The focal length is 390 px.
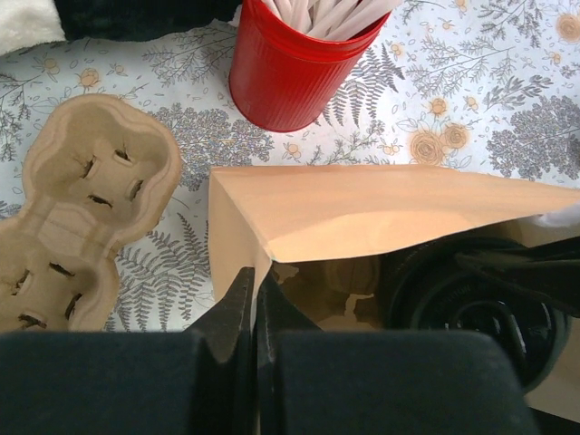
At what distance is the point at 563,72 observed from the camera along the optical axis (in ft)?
1.680

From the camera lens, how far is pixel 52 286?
30.1 centimetres

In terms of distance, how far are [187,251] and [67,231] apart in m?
0.112

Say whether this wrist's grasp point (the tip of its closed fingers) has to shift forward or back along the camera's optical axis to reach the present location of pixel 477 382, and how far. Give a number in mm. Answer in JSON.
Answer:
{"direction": "back", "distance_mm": 116}

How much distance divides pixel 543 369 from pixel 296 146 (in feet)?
0.935

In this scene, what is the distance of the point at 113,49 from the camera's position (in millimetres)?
377

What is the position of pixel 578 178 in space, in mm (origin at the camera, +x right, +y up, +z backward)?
(346, 46, -489)

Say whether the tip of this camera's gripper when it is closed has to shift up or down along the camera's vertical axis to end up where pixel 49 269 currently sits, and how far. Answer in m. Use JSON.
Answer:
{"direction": "down", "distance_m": 0.022}

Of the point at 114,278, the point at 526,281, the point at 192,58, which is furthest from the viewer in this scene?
the point at 192,58

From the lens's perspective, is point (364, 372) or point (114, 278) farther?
point (114, 278)

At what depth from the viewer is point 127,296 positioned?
342mm

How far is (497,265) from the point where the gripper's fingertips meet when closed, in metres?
0.096

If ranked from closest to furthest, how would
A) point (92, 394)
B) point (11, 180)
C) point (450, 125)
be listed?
1. point (92, 394)
2. point (11, 180)
3. point (450, 125)

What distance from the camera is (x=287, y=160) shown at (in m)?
0.402

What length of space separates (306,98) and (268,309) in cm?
27.4

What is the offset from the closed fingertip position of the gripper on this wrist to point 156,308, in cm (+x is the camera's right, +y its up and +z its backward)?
(-11.0, -6.3, -19.8)

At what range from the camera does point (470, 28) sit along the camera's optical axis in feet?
1.607

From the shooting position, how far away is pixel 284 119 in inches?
14.87

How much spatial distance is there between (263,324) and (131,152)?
280 mm

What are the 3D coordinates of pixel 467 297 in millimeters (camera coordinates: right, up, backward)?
(85, -39, -192)

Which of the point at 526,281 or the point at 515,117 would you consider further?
the point at 515,117

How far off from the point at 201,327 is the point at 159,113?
1.104ft

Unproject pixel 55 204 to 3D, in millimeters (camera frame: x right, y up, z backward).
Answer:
(-174, 10, -277)

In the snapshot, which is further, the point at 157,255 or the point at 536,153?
the point at 536,153

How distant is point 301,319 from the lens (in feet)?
0.303

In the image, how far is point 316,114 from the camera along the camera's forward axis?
15.38 inches

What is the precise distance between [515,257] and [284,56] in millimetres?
202
